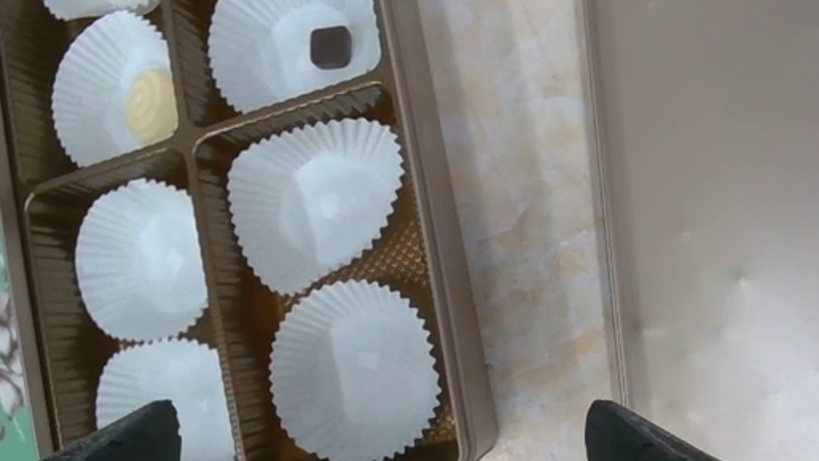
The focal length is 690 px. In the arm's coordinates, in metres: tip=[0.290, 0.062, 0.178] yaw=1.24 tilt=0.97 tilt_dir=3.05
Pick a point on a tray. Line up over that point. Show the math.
Tray: at (64, 342)
Spot straight below the gripper: (509, 389)
Gap right in the image ~ -0.208 m
Gap up in the image ~ 0.021 m
Image right, in the arm's axes = (cos(yaw), sin(yaw)) = (cos(1.24), sin(1.24)) = (0.325, 0.946)
Image up, in the arm's axes = (-sin(yaw), cos(yaw)) = (-0.946, 0.325)
Move = gap right * image right + gap up * image up = -0.208 * (0.325, 0.946) + 0.021 * (-0.946, 0.325) = (-0.087, -0.190) m
New position = tip + move = (0.290, 0.062) + (-0.087, -0.190) = (0.203, -0.128) m
Length of the move = sqrt((-0.087)**2 + (-0.190)**2) = 0.209 m
Lined up to begin with (within 0.02 m)? 0.209 >= 0.02, so no
